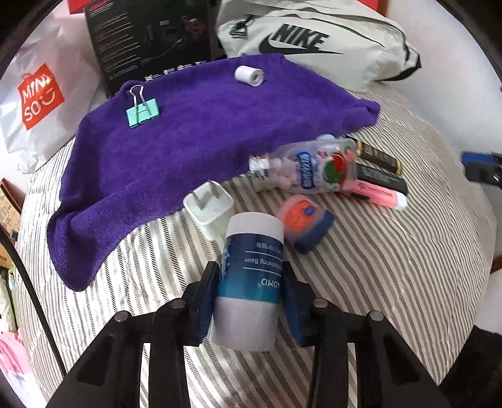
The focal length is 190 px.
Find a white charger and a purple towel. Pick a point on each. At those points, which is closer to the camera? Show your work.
White charger: pixel (209, 209), depth ≈ 11.9 cm
Purple towel: pixel (194, 132), depth ≈ 18.5 cm
Depths: 11.9 < 18.5
Closer to the camera: white charger
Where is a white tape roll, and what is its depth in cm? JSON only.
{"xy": [249, 74], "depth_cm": 21.5}
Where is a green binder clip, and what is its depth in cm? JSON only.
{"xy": [143, 110], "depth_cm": 19.2}
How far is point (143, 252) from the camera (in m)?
0.133
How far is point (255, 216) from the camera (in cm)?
10.7
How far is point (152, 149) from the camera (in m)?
0.176
